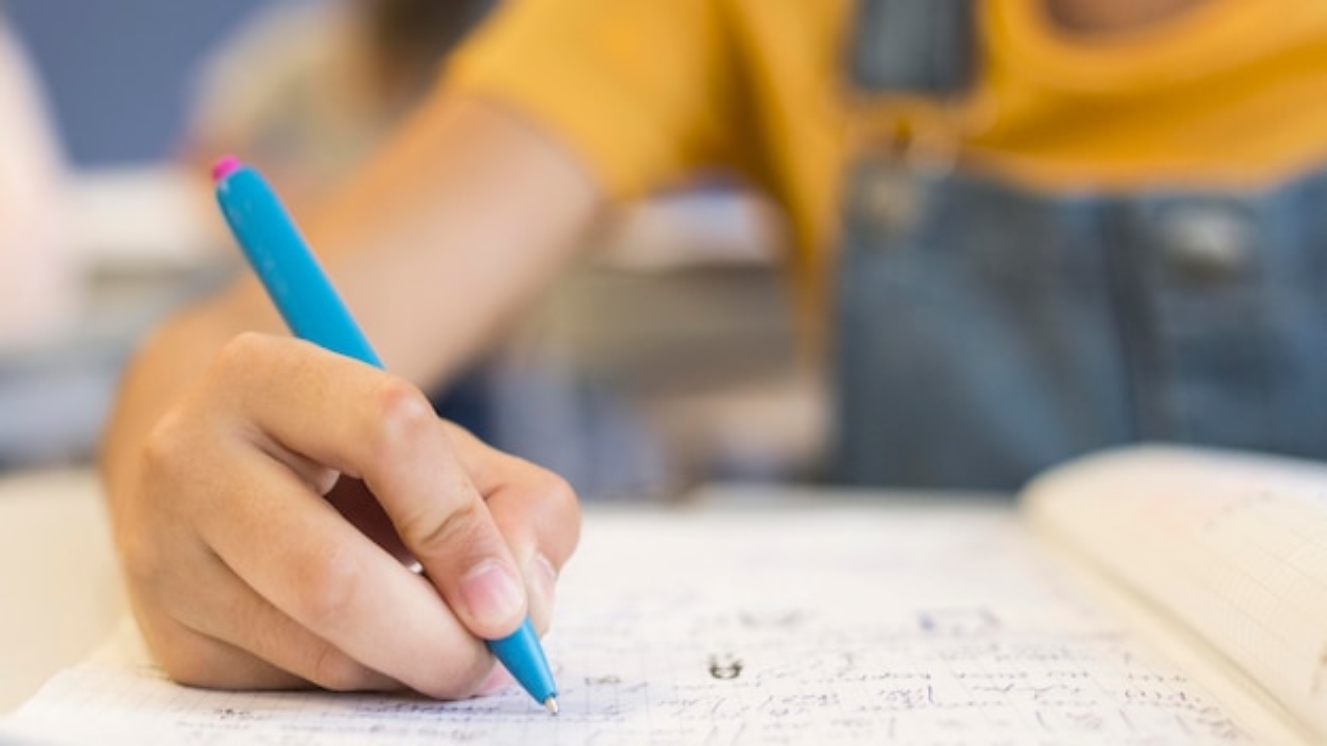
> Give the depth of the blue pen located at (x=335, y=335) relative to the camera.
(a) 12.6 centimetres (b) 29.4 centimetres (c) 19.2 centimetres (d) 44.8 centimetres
d
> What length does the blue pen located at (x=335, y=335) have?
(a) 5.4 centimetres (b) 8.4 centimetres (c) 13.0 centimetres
c
